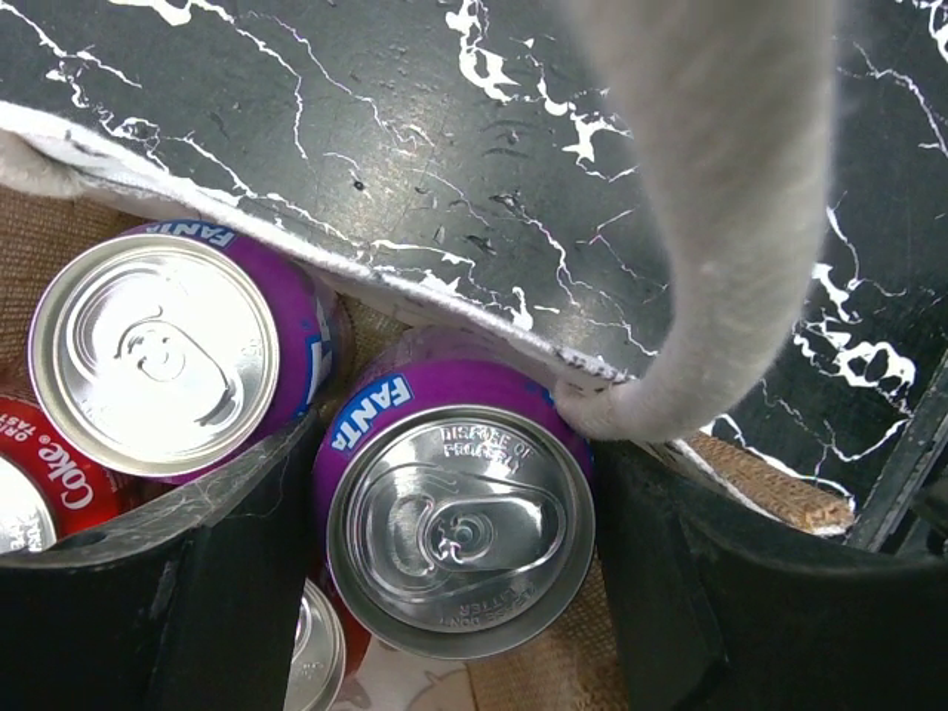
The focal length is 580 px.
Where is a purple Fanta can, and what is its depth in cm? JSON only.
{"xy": [455, 517], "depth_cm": 11.4}
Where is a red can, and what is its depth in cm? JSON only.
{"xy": [83, 495], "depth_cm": 13.5}
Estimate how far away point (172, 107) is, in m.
0.229
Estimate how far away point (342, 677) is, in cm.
14.1
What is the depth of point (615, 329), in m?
0.261
